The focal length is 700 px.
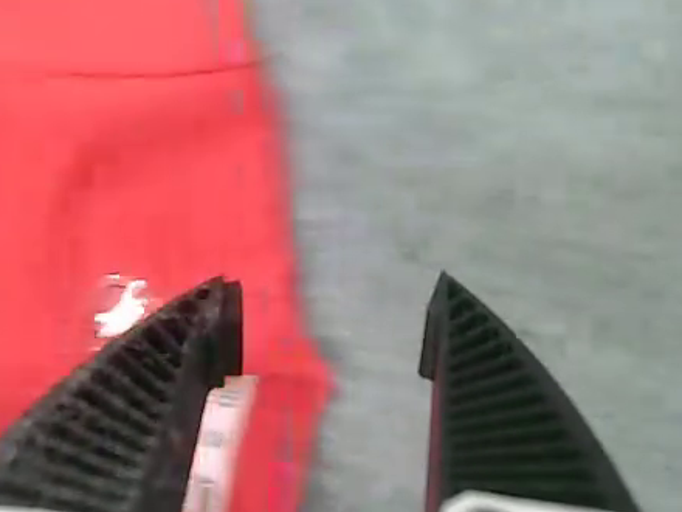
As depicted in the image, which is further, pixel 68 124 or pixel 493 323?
pixel 68 124

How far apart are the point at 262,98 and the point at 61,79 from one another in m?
0.048

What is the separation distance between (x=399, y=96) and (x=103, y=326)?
9.4 centimetres

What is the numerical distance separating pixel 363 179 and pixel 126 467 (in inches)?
4.04

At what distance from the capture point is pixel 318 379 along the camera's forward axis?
186mm

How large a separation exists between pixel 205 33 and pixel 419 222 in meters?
0.070

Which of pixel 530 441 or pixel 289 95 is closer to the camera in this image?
pixel 530 441

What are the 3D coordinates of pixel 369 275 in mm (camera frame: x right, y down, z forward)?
(7, 5, 180)

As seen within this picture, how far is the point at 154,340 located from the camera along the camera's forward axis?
11.2cm

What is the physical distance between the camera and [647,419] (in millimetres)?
195

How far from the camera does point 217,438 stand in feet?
0.614

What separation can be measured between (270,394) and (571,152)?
0.097m

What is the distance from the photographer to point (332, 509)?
195 mm

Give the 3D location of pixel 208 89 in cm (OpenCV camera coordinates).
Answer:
(-3.2, -4.0, 16.5)

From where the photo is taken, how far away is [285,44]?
16.5cm

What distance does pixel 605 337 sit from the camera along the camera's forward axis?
0.189 meters

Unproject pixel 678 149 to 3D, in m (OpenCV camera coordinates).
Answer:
(0.082, -0.026, 0.179)

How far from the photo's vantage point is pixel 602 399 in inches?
7.60

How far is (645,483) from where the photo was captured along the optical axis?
0.200 meters

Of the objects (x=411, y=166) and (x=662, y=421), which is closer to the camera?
(x=411, y=166)

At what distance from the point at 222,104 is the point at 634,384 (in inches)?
5.03

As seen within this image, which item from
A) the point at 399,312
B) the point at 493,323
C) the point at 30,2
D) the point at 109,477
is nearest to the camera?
the point at 109,477

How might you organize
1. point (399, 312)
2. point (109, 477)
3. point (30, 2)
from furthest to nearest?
point (399, 312) → point (30, 2) → point (109, 477)
